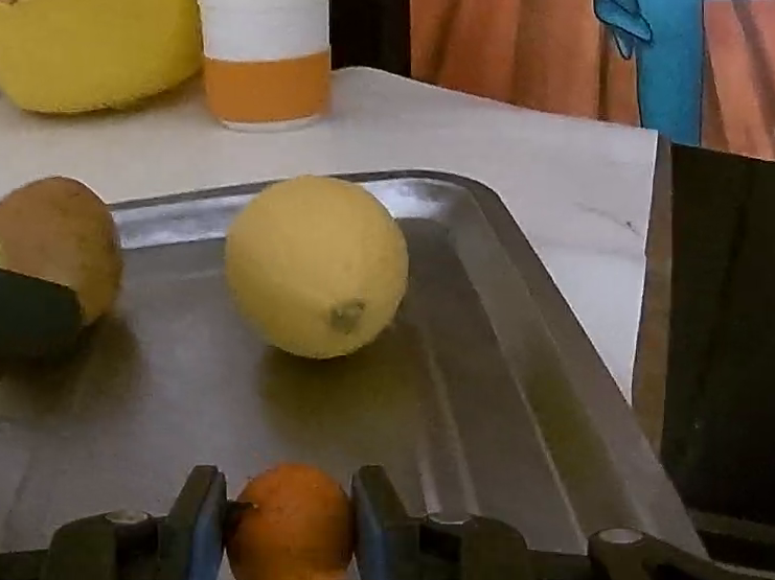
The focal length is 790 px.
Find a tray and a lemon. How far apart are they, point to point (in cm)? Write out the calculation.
Tray: at (491, 410), depth ≈ 21.8 cm
Lemon: at (317, 259), depth ≈ 22.1 cm
Offset in the image plane ≈ 6.6 cm
Depth offset = 22.1 − 21.8 = 0.3 cm
Distance = √(offset in the image plane² + depth offset²) = √(6.6² + 0.3²) = 6.6 cm
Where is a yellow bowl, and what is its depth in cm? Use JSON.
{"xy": [119, 38], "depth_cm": 46.7}
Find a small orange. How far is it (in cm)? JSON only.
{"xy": [293, 524], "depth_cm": 12.9}
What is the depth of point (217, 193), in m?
0.34
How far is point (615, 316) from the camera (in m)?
0.27
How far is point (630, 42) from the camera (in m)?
0.67
